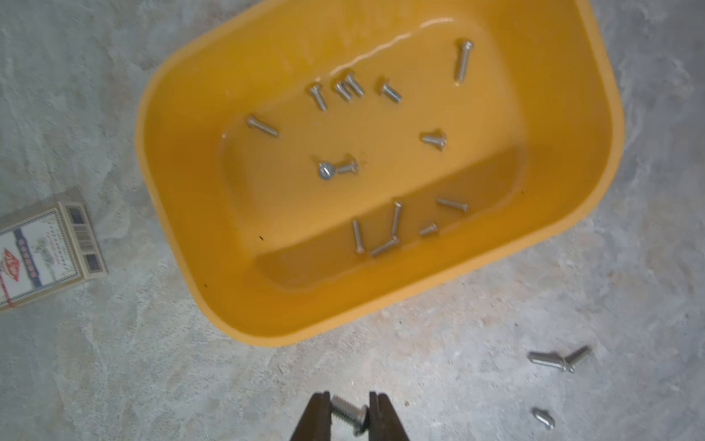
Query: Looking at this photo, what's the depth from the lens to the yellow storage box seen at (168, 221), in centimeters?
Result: Around 15.8 cm
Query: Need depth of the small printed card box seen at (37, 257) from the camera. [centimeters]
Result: Around 21.7 cm
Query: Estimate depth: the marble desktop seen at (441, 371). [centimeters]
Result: Around 20.9 cm
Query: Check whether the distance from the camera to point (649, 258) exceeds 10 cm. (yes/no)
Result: Yes
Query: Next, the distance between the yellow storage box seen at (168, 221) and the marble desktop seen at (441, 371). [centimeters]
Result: Around 20.7 cm
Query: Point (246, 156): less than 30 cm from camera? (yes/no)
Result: Yes
